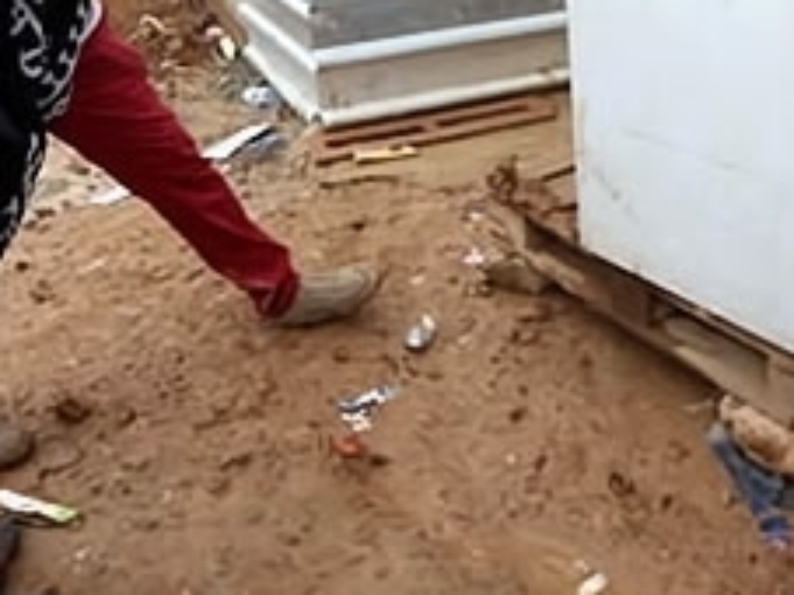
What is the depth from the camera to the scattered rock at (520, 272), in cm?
279.3
